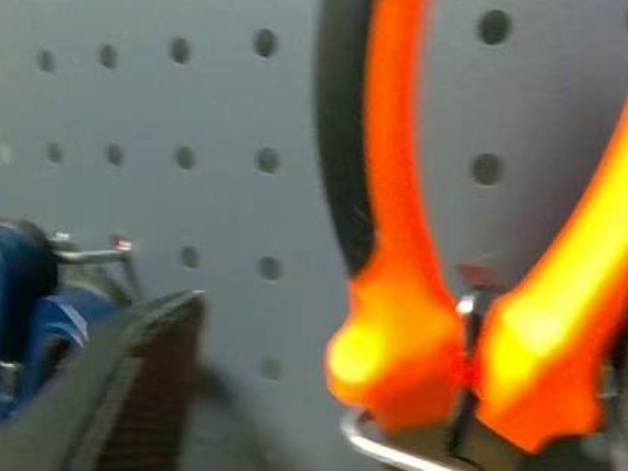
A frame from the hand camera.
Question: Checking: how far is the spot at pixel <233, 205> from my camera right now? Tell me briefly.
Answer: Roughly 13.9 centimetres from the viewpoint.

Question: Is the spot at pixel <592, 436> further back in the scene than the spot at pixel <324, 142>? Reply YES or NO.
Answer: YES.

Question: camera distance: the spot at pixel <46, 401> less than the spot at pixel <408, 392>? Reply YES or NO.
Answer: YES.

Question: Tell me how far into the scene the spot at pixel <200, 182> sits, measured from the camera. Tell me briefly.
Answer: Looks like 14.2 centimetres.

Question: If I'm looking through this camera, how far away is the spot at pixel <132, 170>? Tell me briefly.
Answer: About 15.2 centimetres from the camera.

